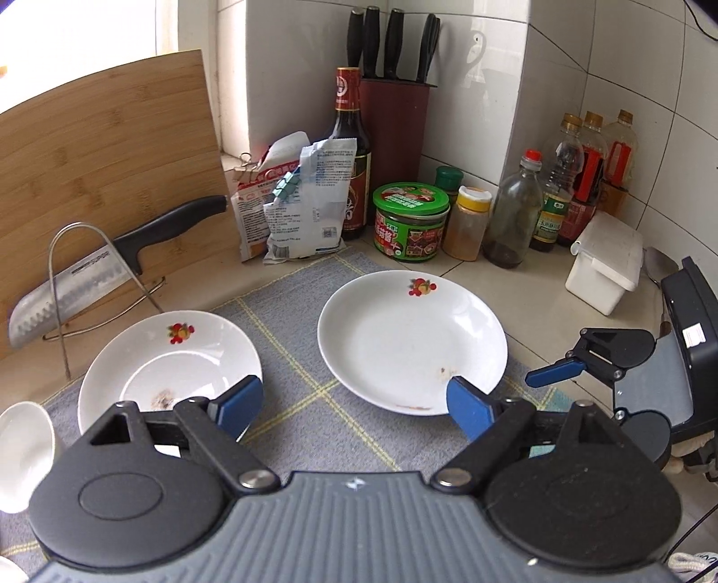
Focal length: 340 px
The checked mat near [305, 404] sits 27.5 centimetres from the camera.
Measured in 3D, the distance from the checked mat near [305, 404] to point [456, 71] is 47.1 centimetres.
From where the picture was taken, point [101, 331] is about 31.0 centimetres away.
